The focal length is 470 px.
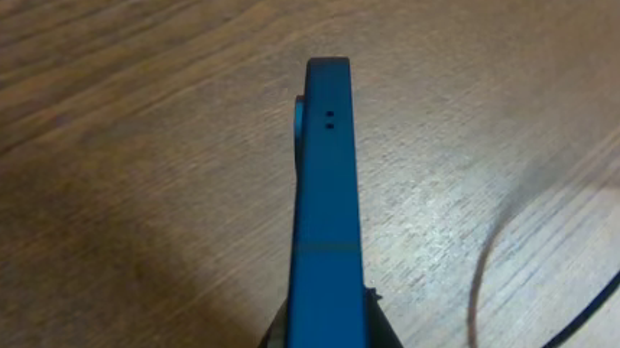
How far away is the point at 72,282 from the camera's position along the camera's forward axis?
0.460 feet

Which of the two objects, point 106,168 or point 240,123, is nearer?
point 106,168

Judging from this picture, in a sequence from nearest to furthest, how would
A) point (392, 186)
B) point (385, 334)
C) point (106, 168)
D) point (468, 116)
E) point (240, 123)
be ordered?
point (385, 334), point (106, 168), point (240, 123), point (392, 186), point (468, 116)

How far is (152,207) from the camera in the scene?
15.0cm

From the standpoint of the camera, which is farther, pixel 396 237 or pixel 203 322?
pixel 396 237

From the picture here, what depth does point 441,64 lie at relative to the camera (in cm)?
21.0

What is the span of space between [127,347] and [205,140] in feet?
0.224

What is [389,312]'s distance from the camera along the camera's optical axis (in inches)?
7.89

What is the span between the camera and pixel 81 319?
0.466 ft

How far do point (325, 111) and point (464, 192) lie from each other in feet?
0.465

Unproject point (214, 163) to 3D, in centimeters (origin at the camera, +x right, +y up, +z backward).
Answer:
(-3.2, 0.4, -16.0)

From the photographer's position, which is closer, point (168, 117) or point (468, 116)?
point (168, 117)

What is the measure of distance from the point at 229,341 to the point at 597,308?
0.241m

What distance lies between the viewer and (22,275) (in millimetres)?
134

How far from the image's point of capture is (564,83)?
0.259 m

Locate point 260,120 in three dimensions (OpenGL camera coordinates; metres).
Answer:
(-0.017, 0.019, -0.167)

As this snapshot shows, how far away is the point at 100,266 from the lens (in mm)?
144

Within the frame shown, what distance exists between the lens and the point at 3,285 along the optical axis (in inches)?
5.20

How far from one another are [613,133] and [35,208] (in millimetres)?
314

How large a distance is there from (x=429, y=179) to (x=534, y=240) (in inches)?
3.40

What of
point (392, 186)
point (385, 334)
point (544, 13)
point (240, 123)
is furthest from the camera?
point (544, 13)

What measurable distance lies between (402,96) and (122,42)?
11.2 centimetres

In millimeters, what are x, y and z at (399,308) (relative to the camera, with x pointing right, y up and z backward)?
(39, -58, -203)
